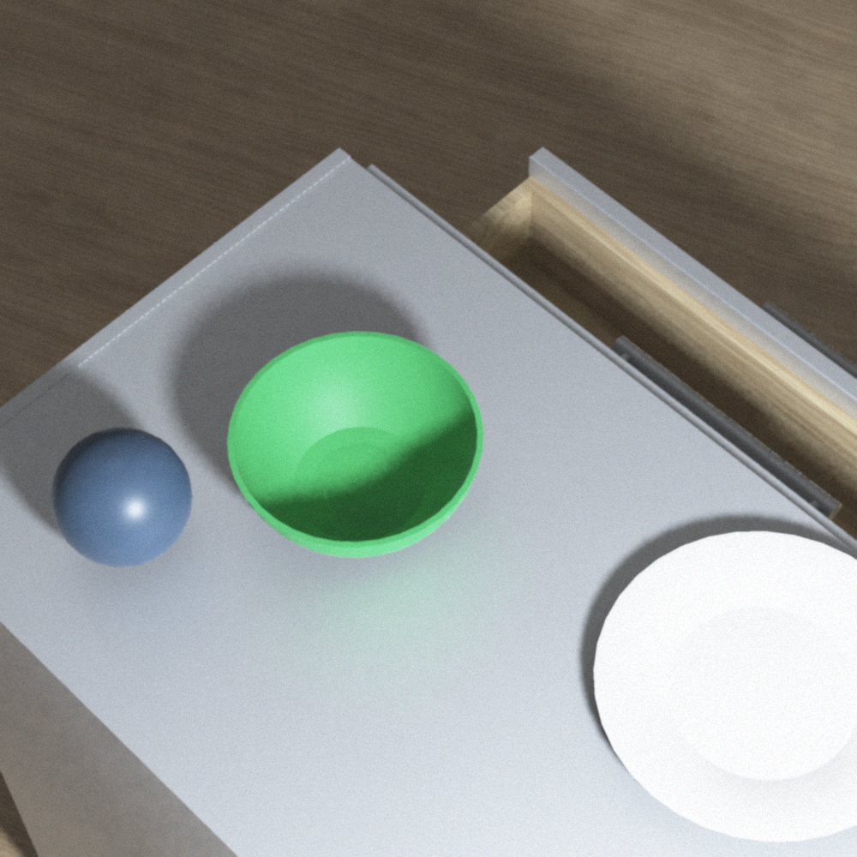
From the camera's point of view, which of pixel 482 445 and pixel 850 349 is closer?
pixel 482 445

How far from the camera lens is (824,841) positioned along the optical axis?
101.4 cm

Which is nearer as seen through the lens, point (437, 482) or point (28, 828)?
point (437, 482)

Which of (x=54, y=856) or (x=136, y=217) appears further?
(x=136, y=217)

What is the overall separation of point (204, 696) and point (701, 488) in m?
0.267

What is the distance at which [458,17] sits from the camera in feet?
6.622

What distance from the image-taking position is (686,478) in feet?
3.674

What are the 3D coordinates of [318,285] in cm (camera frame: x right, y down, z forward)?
(-5.8, -7.6, 119.0)

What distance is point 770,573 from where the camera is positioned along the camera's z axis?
1.077 meters

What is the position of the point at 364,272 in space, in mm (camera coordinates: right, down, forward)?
(-34, -83, 1194)

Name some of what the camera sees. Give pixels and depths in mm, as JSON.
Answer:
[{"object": "ball", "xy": [121, 497], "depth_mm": 1048}, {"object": "plate", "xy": [739, 684], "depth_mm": 1053}]

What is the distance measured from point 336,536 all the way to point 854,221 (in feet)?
2.983

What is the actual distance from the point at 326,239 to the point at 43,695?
0.285m

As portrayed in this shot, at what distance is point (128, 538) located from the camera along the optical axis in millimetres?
1054

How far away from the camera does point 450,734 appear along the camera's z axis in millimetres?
1047

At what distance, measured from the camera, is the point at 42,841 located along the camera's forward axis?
1.448 m

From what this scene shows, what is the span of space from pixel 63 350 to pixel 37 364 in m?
0.025

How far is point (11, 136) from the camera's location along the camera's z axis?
6.410ft
